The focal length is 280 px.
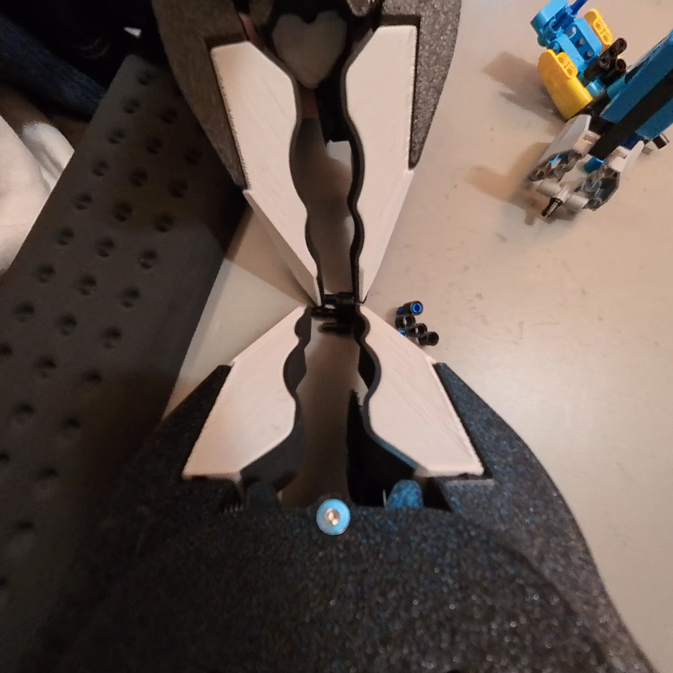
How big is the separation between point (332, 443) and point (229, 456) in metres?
0.084

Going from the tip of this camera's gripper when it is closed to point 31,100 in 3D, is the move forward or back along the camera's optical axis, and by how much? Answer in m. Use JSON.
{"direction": "forward", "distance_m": 0.051}

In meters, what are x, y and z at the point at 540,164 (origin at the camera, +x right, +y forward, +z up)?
(0.110, 0.152, 0.092)

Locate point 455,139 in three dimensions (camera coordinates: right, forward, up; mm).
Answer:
(75, 177, 124)

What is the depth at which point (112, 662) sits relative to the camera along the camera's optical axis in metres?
0.037

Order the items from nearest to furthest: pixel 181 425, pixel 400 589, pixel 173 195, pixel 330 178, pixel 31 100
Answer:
pixel 400 589
pixel 181 425
pixel 173 195
pixel 330 178
pixel 31 100

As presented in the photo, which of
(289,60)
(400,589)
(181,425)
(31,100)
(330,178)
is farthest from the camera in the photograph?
(31,100)

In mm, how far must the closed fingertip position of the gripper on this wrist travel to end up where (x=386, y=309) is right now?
29

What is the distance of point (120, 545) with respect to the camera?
5.1 cm

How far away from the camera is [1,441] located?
0.126 metres

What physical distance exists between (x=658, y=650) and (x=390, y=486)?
162 mm

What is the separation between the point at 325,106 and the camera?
0.117 metres

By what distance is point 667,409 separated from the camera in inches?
5.53

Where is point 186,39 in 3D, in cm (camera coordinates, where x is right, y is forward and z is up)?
(-4.7, 8.8, 9.3)

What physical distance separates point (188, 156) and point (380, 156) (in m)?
0.114

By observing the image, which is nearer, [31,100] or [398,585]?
[398,585]

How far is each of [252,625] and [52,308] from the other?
17.1 cm

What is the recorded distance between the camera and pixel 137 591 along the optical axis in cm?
4.3

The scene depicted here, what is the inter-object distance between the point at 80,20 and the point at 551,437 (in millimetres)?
367

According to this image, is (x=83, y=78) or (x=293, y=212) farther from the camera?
(x=83, y=78)

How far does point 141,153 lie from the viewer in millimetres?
157

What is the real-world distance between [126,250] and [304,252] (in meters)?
0.095

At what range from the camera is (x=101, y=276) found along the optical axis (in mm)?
143

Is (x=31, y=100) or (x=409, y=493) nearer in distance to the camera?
(x=409, y=493)

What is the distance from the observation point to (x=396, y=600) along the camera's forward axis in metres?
0.042

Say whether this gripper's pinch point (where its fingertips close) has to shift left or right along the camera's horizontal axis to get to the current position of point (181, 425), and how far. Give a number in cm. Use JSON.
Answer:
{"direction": "left", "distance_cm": 4.0}

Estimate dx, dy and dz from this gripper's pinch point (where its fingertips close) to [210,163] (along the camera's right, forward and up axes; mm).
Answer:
(-69, 4, 81)
